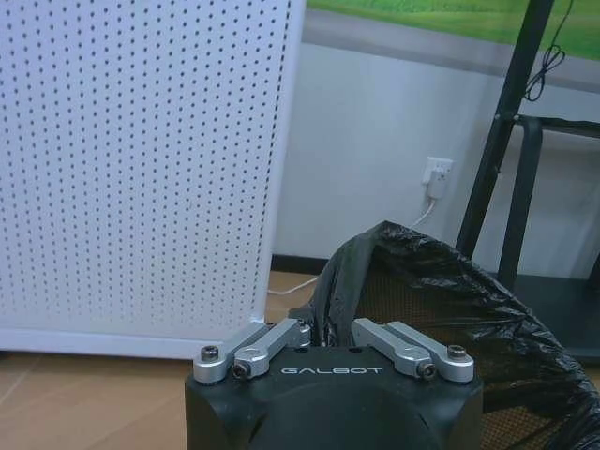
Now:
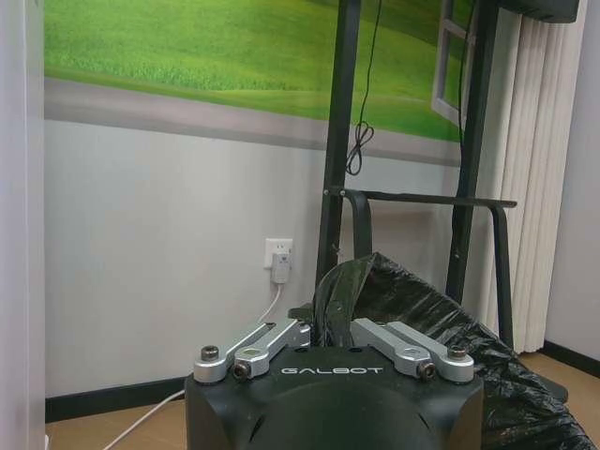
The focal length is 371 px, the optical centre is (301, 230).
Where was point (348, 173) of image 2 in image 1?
[525, 99]
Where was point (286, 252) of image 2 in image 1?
[445, 171]
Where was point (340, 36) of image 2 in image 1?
out of view
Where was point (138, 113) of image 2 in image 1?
[341, 34]
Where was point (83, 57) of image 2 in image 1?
out of view
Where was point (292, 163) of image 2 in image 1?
[467, 87]
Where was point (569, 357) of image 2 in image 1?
out of view
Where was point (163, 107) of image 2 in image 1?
[361, 28]
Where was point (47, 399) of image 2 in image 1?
hidden
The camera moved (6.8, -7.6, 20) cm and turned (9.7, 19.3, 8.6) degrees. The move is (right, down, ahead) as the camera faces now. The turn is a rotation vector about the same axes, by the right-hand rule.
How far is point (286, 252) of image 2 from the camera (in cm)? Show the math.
Same point in image 1: (445, 171)
Lens distortion: small
Without the rotation = (445, 171) rotated by (-9.7, -19.3, -8.6) degrees = (308, 226)
Shift in y = 226 - 252 = -26 px
Pixels from centre = 226 - 230 = -4 px
Depth = (focal length × move down - pixels from centre × move ahead) / shift = (371 × (-7.6) - (-4) × 20) / (-26) = (-2819.6 - (-80)) / (-26) = -2739.6 / (-26) = 105.4 cm
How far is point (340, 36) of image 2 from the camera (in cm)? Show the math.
Same point in image 1: out of view, so can't triangulate
Depth ≈ 91.2 cm
